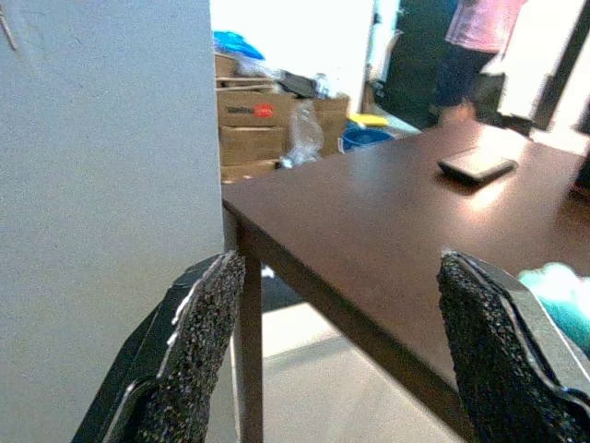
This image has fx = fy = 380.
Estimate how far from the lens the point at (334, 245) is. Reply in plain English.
Roughly 46.4cm from the viewpoint.

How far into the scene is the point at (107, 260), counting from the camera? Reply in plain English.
Its depth is about 48.8cm.

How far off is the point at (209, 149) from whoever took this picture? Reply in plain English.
I'd say 45.7cm.

